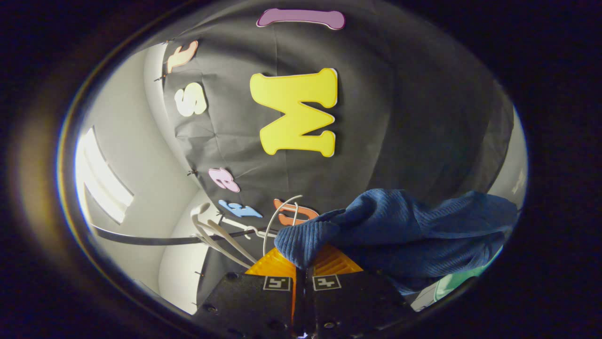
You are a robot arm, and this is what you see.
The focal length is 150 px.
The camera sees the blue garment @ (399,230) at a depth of 11 cm.
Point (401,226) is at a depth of 11 cm.
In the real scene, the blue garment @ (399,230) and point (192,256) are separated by 215 cm, point to point.
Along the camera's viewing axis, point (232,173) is 78 cm out.
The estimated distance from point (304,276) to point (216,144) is 81 cm.
